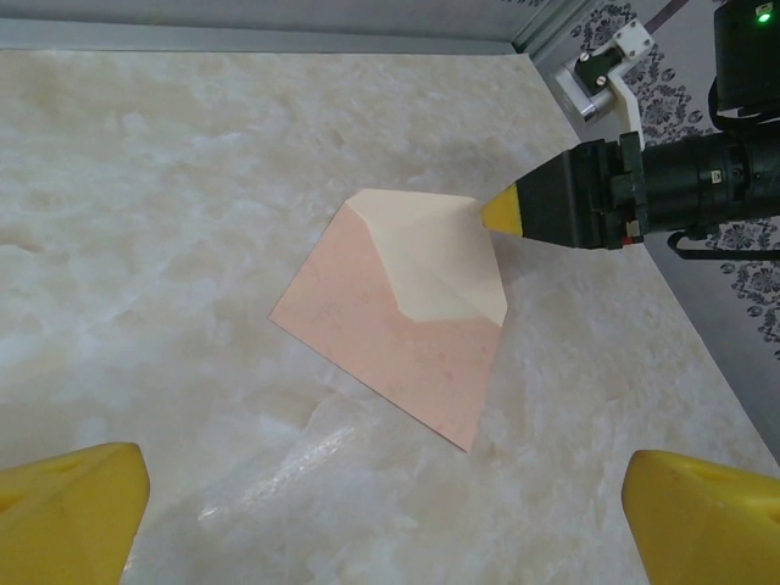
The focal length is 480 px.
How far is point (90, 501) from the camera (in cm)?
7.8
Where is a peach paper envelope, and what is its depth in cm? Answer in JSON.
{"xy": [396, 297], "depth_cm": 34.4}
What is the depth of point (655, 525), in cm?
8.5
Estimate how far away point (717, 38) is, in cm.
27.4
